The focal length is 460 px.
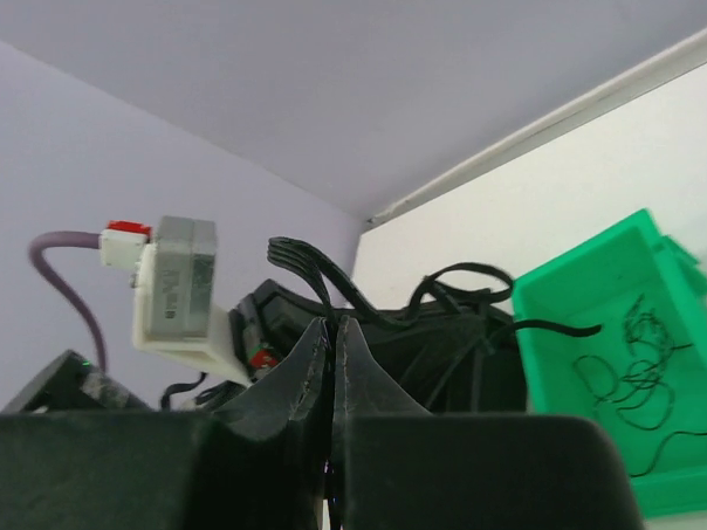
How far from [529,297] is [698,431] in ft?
0.47

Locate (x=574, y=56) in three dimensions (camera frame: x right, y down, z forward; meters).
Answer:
(0.231, -0.218, 0.483)

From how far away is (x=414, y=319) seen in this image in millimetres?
241

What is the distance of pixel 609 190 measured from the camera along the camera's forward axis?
443 millimetres

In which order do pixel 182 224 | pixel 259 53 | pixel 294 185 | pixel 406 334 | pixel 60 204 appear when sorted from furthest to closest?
pixel 294 185 > pixel 60 204 > pixel 259 53 > pixel 406 334 > pixel 182 224

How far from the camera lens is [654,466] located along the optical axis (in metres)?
0.31

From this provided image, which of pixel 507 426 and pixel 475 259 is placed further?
pixel 475 259

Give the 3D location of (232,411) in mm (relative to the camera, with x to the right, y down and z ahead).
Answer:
(-20, 24, 76)

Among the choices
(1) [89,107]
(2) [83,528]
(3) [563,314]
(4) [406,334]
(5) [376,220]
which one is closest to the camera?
(2) [83,528]

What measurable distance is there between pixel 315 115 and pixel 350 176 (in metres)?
0.14

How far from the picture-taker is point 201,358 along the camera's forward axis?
0.18m

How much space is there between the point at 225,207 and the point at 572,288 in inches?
20.09

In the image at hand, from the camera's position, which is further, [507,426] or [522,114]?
[522,114]

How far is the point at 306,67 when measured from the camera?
21.81 inches

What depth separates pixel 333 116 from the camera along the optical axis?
62.8 centimetres

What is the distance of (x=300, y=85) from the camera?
0.58 meters

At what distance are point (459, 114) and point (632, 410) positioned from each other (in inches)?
15.63

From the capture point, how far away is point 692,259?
1.067 ft

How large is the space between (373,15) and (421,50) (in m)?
0.07

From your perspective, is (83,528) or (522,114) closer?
(83,528)

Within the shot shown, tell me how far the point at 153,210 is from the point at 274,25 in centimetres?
30.3

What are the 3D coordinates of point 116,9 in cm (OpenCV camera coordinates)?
(-26.7, -28.7, 51.6)

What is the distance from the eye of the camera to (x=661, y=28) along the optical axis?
43.8 cm
